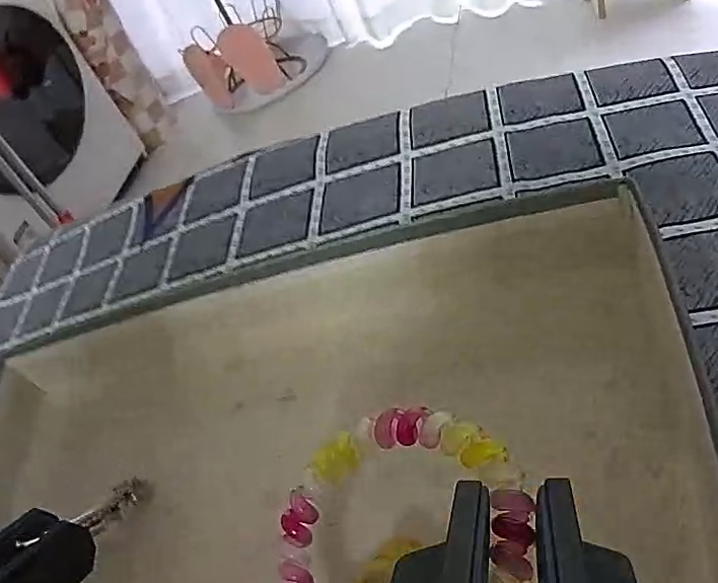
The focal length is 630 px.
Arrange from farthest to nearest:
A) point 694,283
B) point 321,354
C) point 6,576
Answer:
point 321,354 → point 694,283 → point 6,576

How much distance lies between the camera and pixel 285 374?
0.723 ft

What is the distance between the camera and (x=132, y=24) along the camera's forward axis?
1735 mm

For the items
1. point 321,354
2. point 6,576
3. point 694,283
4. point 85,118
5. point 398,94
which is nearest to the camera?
point 6,576

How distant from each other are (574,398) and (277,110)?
5.232ft

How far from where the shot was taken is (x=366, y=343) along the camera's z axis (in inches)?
8.38

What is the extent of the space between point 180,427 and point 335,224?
4.19 inches

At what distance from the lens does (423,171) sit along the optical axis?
268 mm

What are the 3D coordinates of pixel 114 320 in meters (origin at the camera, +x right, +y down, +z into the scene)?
(-0.102, 0.010, 0.243)

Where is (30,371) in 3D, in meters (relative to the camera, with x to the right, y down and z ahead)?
(-0.161, 0.034, 0.270)

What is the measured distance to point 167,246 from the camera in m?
0.319

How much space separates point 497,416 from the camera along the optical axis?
17.5 centimetres

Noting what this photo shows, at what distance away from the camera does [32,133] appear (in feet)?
4.617

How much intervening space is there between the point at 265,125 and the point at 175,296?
1.468 meters

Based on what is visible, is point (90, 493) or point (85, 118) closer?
point (90, 493)

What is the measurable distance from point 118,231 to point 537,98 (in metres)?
0.248

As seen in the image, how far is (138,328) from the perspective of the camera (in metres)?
0.240

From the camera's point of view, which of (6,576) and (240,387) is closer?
(6,576)

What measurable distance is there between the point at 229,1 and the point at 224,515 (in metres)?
1.802

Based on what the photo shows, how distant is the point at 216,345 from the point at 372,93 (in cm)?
136.9

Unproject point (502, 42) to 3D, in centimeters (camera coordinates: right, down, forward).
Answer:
(33.1, -63.2, 145.0)

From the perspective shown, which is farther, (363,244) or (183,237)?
(183,237)

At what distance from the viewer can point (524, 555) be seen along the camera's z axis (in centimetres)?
11.3
